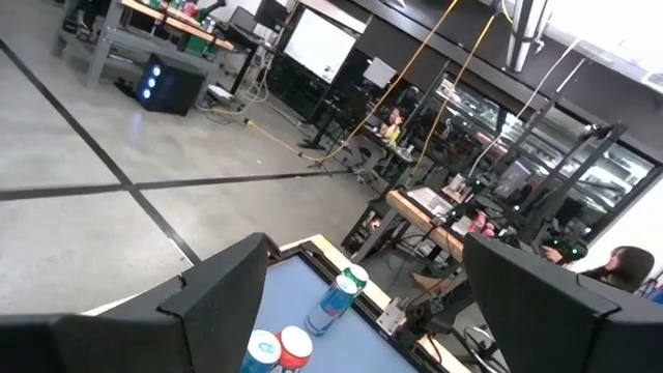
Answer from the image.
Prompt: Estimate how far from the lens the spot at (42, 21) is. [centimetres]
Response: It's roughly 347.5 centimetres from the lens.

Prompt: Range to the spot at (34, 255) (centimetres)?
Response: Its depth is about 140.4 centimetres.

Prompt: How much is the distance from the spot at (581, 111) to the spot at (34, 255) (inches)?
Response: It comes to 186.1 inches.

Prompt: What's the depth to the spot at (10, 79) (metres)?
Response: Roughly 2.334 metres.

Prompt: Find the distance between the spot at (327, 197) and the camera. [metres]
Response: It's roughly 3.792 metres from the lens.

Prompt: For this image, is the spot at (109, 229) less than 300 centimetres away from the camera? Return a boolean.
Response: True

